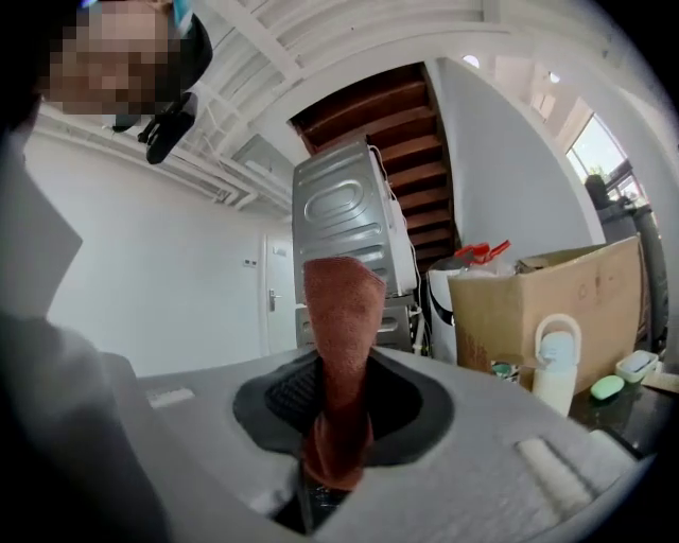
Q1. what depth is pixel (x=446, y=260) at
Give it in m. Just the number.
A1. 1.08

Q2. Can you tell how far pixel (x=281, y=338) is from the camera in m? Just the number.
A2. 2.28

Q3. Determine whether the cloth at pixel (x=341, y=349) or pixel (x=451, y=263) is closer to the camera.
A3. cloth at pixel (x=341, y=349)

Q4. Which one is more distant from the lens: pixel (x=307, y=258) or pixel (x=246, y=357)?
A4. pixel (x=246, y=357)

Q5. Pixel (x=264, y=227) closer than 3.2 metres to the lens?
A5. Yes

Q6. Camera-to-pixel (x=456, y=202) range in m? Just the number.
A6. 1.67

